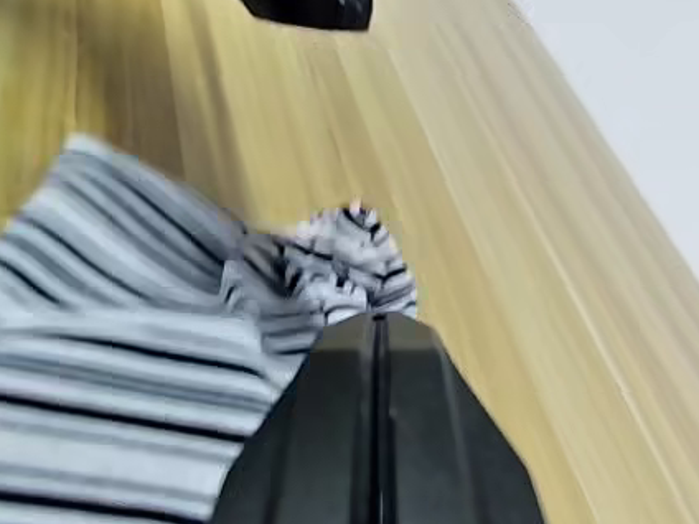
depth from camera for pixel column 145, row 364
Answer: 6.4 inches
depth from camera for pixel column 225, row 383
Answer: 6.9 inches
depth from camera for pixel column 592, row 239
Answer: 21.0 inches
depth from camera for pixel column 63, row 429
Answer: 5.5 inches
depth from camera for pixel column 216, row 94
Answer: 11.9 inches
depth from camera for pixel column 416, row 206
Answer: 14.6 inches
